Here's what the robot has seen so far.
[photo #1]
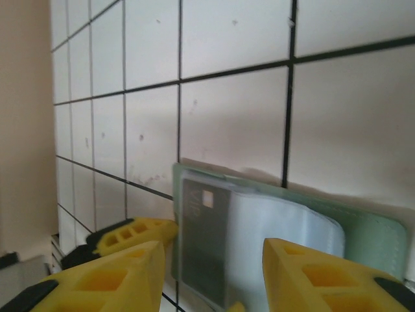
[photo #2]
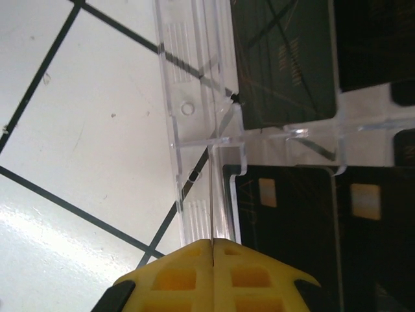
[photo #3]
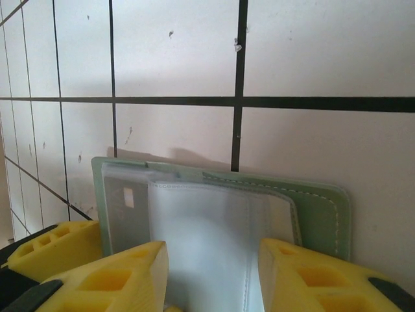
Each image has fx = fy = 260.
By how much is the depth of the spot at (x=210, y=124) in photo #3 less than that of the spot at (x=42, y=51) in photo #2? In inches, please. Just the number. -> 1
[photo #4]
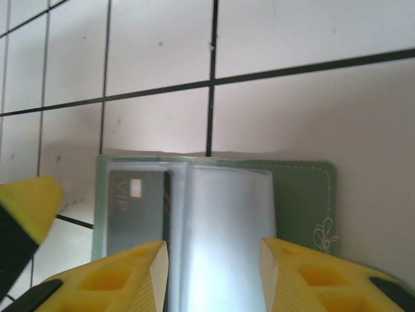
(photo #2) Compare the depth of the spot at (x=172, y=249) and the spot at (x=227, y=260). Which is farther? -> spot at (x=172, y=249)
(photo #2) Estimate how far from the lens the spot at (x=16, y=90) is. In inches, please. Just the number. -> 5
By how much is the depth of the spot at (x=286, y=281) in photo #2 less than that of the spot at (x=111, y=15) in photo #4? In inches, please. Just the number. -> 5
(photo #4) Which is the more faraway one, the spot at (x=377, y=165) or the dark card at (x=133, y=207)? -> dark card at (x=133, y=207)
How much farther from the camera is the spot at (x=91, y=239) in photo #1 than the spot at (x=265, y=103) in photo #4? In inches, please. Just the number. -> 3
